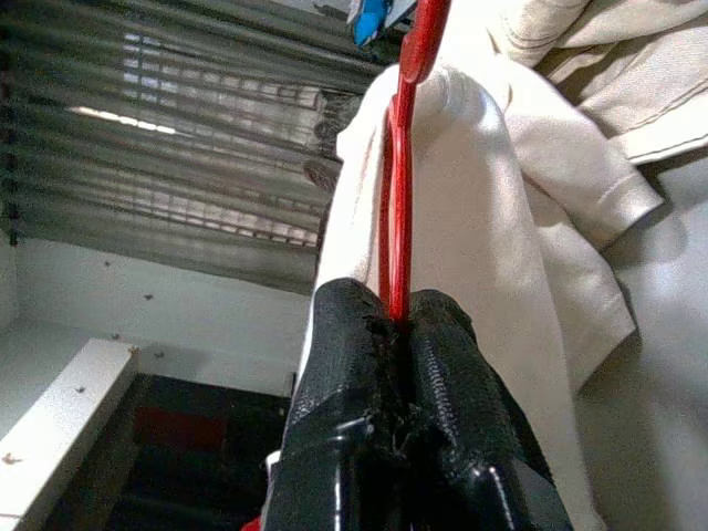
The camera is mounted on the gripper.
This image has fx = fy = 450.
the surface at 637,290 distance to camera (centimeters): 19.4
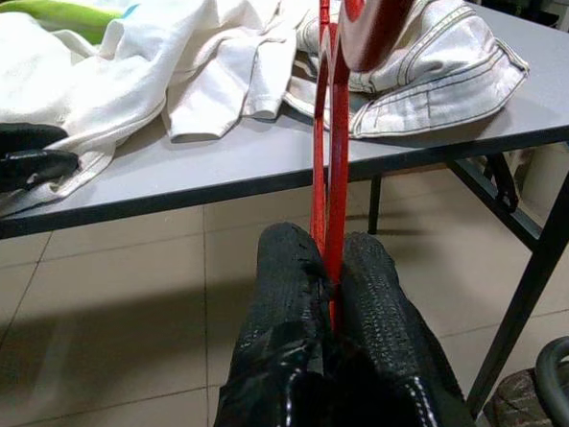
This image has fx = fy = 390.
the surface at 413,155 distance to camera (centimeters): 30.3
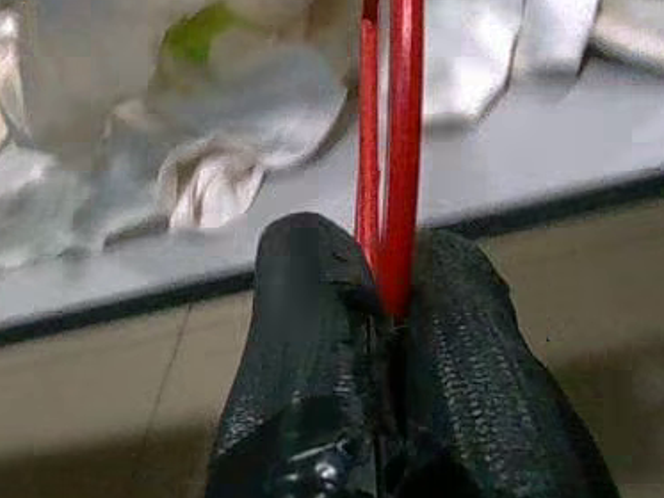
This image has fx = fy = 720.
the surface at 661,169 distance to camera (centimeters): 27.8
